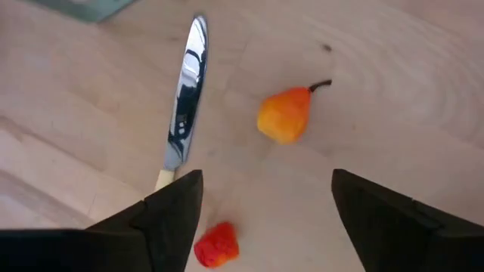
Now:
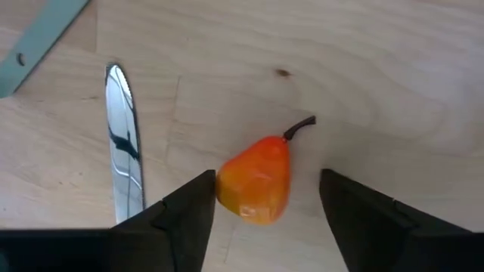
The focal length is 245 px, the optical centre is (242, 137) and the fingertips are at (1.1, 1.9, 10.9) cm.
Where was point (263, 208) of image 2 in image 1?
[288, 133]
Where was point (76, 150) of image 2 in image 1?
[141, 81]
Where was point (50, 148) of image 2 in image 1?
[116, 75]
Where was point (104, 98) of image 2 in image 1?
[183, 41]
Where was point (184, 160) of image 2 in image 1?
[237, 101]
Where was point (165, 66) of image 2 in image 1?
[241, 25]
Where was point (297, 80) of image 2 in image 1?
[336, 54]
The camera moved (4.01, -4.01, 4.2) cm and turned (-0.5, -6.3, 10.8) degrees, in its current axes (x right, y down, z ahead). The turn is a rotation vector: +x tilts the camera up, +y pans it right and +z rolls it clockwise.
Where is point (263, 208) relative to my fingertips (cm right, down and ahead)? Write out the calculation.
In image 1: (288, 133)
Lens distortion: small
With the camera's turn undone = (288, 133) rotated by (0.5, 6.3, -10.8) degrees = (315, 119)
Disparity in y = 119 - 208 = -89 px
Pixels from centre = 119 - 137 = -18 px
Depth = (focal length × move down - pixels from centre × move ahead) / disparity = (245 × (-4.01) - (-18) × 4.2) / (-89) = (-982.45 - (-75.6)) / (-89) = -906.85 / (-89) = 10.2 cm
Right of the camera = (x - centre x) × depth / focal length = (263 - 242) × 10.2 / 245 = 0.9 cm
Down from the camera = (y - centre y) × depth / focal length = (208 - 137) × 10.2 / 245 = 3.0 cm
From the fingertips = (right, down, depth) - fingertips = (0.9, 3.0, 10.2) - (1.1, 1.9, 10.9) = (-0.2, 1.1, -0.7) cm
Between the fingers? yes
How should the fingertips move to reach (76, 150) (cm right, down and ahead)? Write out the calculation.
In image 1: (141, 81)
Lens distortion: small
With the camera's turn undone = (141, 81) rotated by (0.5, 6.3, -10.8) degrees = (163, 98)
Disparity in x = 163 - 76 = 87 px
Pixels from centre = 163 - 242 = -79 px
Depth = (focal length × move right - pixels from centre × move ahead) / disparity = (245 × 4.01 - (-79) × 4.2) / 87 = (982.45 - (-331.8)) / 87 = 1314.25 / 87 = 15.1 cm
Right of the camera ≈ -10.4 cm
Down from the camera ≈ 0.8 cm
From the fingertips = (right, down, depth) - fingertips = (-10.4, 0.8, 15.1) - (1.1, 1.9, 10.9) = (-11.5, -1.1, 4.2) cm
Between the fingers? no
